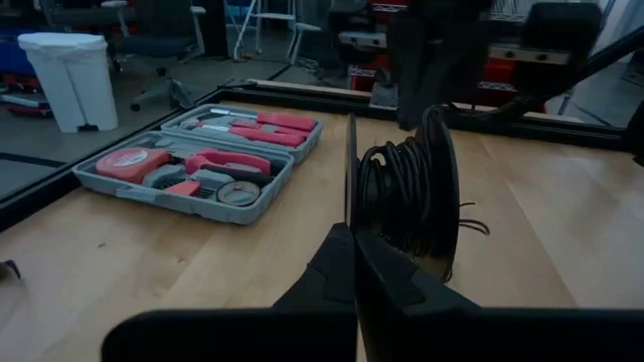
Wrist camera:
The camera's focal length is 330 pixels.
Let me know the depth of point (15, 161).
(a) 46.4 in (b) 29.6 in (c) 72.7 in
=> (c) 72.7 in
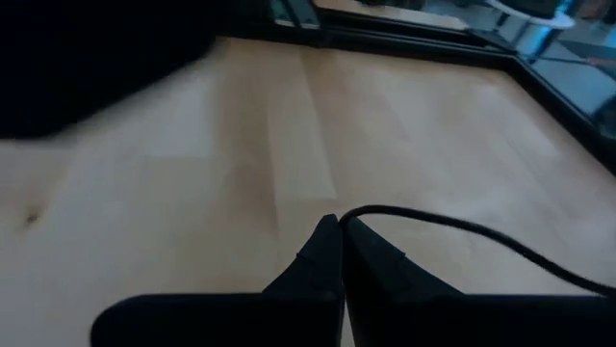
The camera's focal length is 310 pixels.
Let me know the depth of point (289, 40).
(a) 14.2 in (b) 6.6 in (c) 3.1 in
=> (a) 14.2 in
